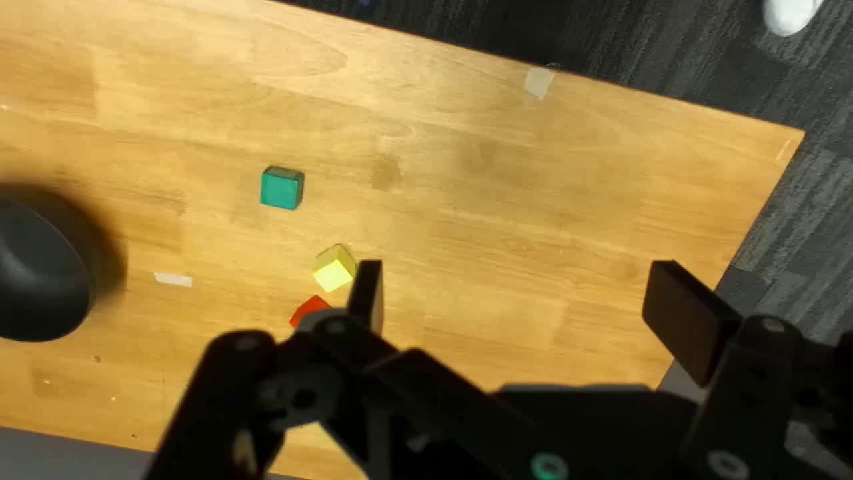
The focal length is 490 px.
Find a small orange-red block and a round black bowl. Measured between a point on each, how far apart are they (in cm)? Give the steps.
Small orange-red block: at (308, 309), depth: about 54.5 cm
Round black bowl: at (39, 273), depth: about 53.7 cm
Offset in the image plane: about 29.5 cm
Depth offset = 54.5 - 53.7 = 0.8 cm
Straight-line distance = sqrt(offset in the image plane^2 + depth offset^2) = sqrt(29.5^2 + 0.8^2) = 29.5 cm
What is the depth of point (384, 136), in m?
0.461
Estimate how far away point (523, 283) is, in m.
0.517
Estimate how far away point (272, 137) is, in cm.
46.7
